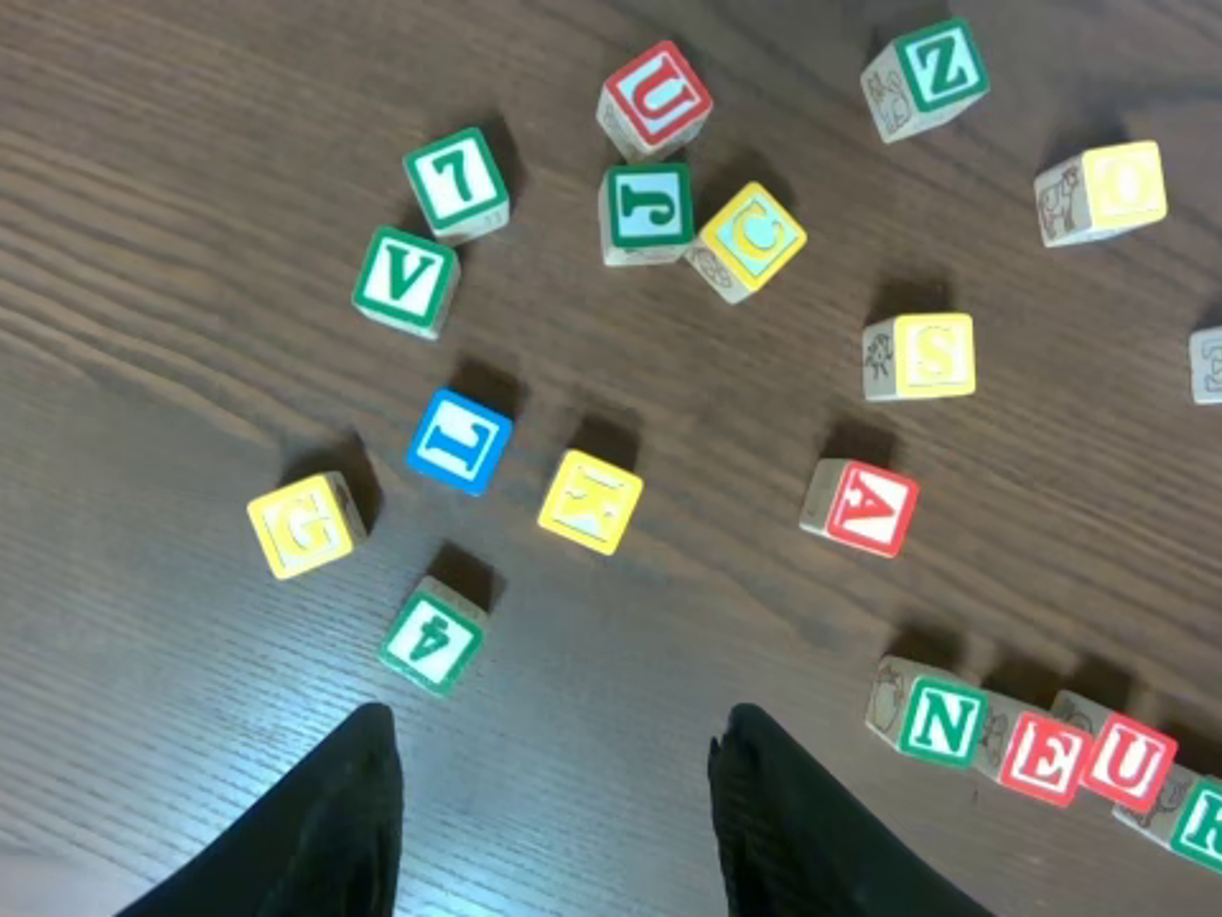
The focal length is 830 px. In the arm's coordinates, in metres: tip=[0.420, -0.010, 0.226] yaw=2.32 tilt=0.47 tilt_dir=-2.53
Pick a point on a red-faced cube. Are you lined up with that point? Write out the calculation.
Red-faced cube: at (655, 105)
Going straight down, the gripper lands at: (506, 549)
Error right in the picture ≈ 0.050 m
Error up in the picture ≈ 0.164 m
Picture right, in the arm's axes = (cos(yaw), sin(yaw)) = (cos(2.32), sin(2.32)) = (-0.681, 0.732)
Picture up, in the arm's axes = (-sin(yaw), cos(yaw)) = (-0.732, -0.681)
Move = error right · picture right + error up · picture up = 0.050 · (-0.681, 0.732) + 0.164 · (-0.732, -0.681) = (-0.154, -0.075) m
New position = tip + move = (0.420, -0.010) + (-0.154, -0.075) = (0.266, -0.085) m
Distance to move = √((-0.154)² + (-0.075)²) = 0.171 m
Lined up (within 0.02 m)? 0.171 ≥ 0.02, so no
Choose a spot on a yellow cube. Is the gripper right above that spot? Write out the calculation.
Yellow cube: at (586, 510)
Going straight down, the gripper lands at: (506, 549)
Error right in the picture ≈ 0.028 m
Error up in the picture ≈ 0.017 m
Picture right, in the arm's axes = (cos(yaw), sin(yaw)) = (cos(2.32), sin(2.32)) = (-0.681, 0.732)
Picture up, in the arm's axes = (-sin(yaw), cos(yaw)) = (-0.732, -0.681)
Move = error right · picture right + error up · picture up = 0.028 · (-0.681, 0.732) + 0.017 · (-0.732, -0.681) = (-0.032, 0.009) m
New position = tip + move = (0.420, -0.010) + (-0.032, 0.009) = (0.388, -0.001) m
Distance to move = √((-0.032)² + 0.009²) = 0.033 m
Lined up (within 0.02 m)? 0.033 ≥ 0.02, so no
